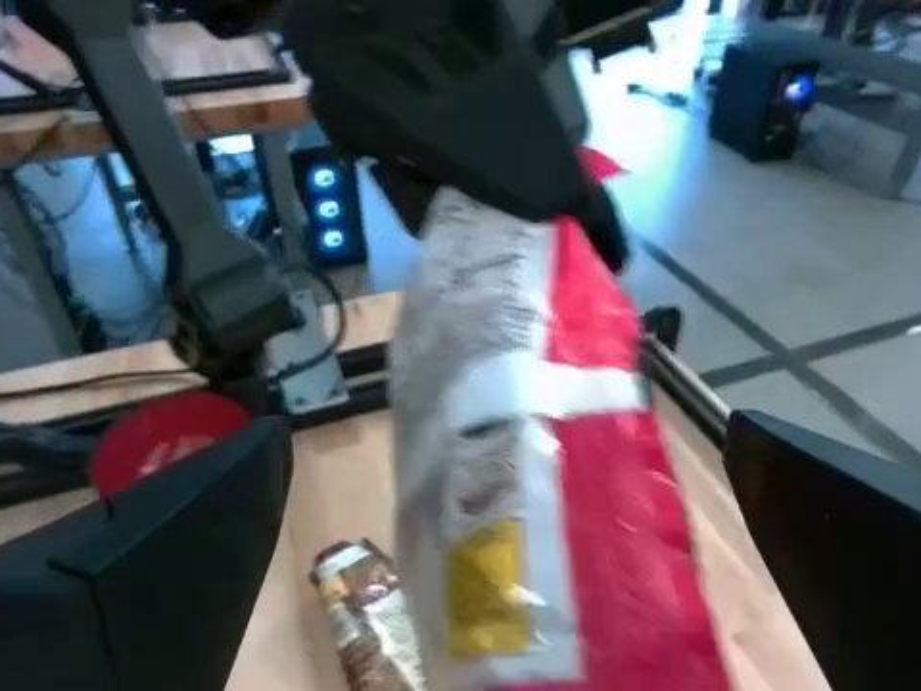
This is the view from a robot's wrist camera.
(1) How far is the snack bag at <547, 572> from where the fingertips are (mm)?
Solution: 45
